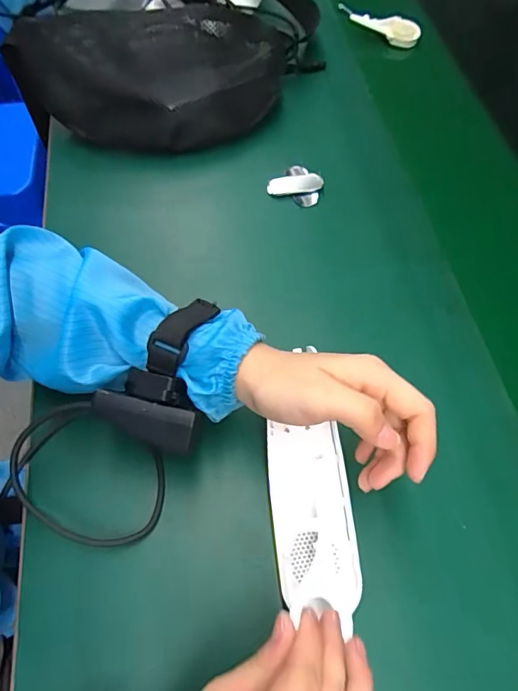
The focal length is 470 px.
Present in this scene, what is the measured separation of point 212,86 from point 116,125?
0.376 feet

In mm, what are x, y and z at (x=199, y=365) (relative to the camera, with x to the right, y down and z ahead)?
(-39, 13, 301)

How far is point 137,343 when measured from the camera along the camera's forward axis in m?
0.303

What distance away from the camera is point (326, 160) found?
1.729 ft

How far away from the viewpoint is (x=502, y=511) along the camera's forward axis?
405 mm

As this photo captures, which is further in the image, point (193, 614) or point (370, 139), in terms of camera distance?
point (370, 139)

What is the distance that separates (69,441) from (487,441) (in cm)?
34.7

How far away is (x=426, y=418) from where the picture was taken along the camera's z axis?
0.877ft

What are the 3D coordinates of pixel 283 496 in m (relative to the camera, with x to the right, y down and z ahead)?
(0.016, 0.106, 0.329)

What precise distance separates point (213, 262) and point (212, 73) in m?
0.219

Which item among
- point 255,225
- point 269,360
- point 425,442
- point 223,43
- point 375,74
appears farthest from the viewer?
point 375,74

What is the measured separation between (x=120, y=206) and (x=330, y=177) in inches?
9.06

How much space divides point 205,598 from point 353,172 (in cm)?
44.6

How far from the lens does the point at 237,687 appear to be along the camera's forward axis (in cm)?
22.7

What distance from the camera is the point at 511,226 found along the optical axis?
511 millimetres

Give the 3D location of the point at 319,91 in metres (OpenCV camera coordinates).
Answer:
(0.073, -0.318, 0.593)

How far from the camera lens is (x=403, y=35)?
66.2 centimetres

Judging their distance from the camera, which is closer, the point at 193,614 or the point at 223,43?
the point at 193,614

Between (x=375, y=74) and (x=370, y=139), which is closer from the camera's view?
(x=370, y=139)

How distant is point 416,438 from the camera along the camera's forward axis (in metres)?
0.269

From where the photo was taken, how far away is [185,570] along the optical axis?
0.326 metres

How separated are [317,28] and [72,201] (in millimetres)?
402

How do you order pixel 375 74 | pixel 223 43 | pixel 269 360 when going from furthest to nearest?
pixel 375 74 > pixel 223 43 > pixel 269 360
